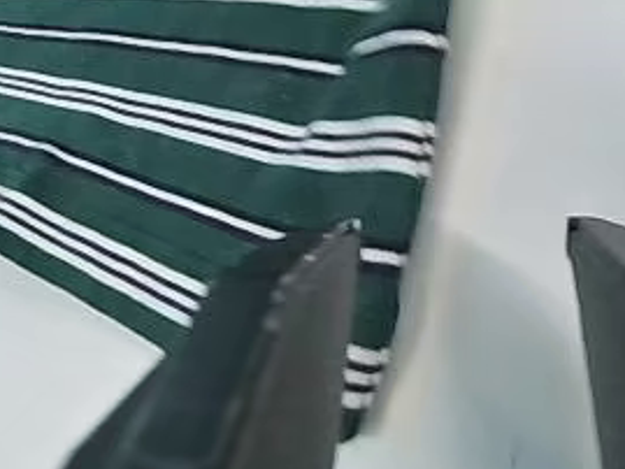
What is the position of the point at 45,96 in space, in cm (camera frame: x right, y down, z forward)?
(-8.4, -4.5, 24.6)

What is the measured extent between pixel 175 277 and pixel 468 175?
0.08 m

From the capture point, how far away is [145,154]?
19.5 cm

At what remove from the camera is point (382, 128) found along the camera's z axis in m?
0.14

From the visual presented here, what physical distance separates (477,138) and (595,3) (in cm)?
3.2

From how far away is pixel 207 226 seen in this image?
6.90 inches

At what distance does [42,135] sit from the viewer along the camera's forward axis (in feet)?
0.78

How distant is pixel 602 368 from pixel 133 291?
12.3 cm

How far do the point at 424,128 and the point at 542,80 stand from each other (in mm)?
24

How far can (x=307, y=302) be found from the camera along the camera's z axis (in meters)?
0.08

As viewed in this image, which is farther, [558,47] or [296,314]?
[558,47]

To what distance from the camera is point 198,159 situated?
0.18 meters

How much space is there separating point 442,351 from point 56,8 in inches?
7.87

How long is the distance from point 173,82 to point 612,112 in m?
0.12

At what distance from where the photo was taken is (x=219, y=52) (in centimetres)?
18.7

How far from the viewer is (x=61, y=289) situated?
199 millimetres

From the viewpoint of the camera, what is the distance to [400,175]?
135mm

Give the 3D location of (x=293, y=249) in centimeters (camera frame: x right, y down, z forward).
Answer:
(-0.2, 0.2, 8.6)

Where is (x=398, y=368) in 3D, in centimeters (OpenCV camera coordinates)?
(1.5, 2.4, 12.4)
